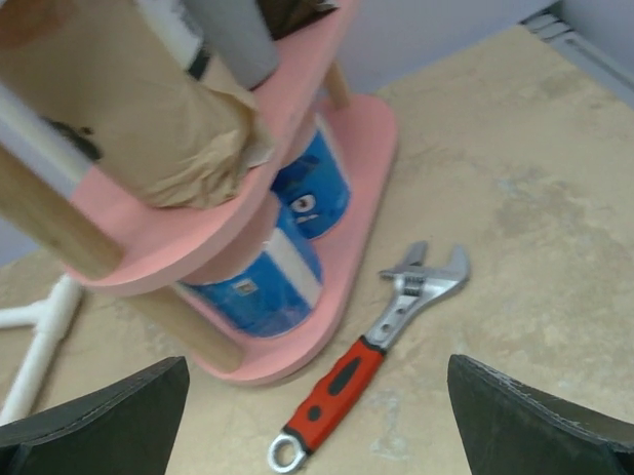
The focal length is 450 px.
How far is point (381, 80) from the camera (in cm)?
63.2
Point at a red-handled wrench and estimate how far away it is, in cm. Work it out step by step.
Pixel: (424, 284)
Opposite edges: (268, 451), (431, 268)
Span in pixels = √((431 − 268)² + (451 − 268)²) = 245 px
Actual span ≈ 21.6 cm
Depth = focal length × actual span / span in pixels = 450 × 21.6 / 245 = 39.7 cm
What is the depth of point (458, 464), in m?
0.329
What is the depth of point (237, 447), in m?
0.393
